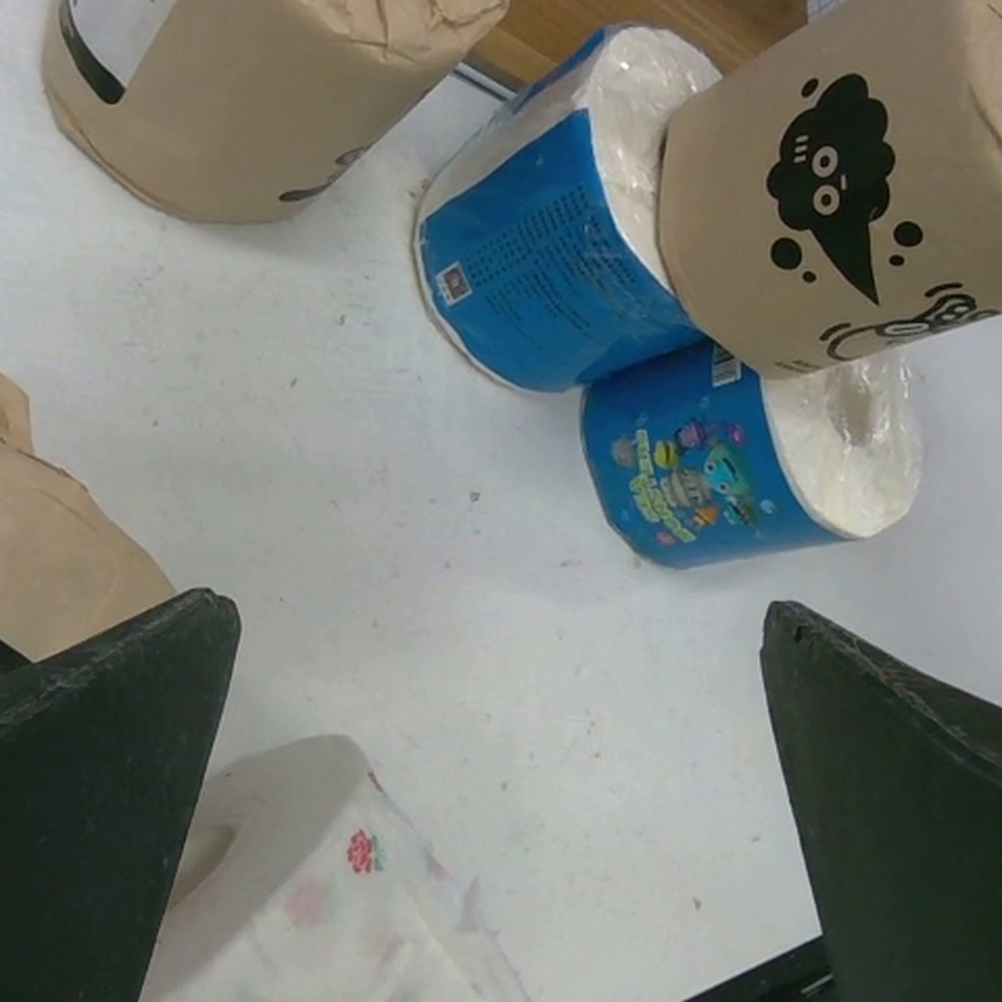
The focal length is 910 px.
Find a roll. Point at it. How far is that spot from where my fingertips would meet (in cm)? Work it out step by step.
Where the fingertips would meet: at (494, 615), depth ~ 14.9 cm
Roll: at (545, 282), depth ~ 32.4 cm
Ahead = object depth - fingertip depth = 32.4 - 14.9 = 17.5 cm
Right of the fingertips ~ 1.3 cm
Down from the fingertips ~ -9.9 cm
Total distance = sqrt(ahead**2 + right**2 + down**2) = sqrt(17.5**2 + 1.3**2 + (-9.9)**2) = 20.1 cm
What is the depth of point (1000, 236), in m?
0.233
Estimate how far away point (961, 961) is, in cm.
8.1
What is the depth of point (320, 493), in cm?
32.5
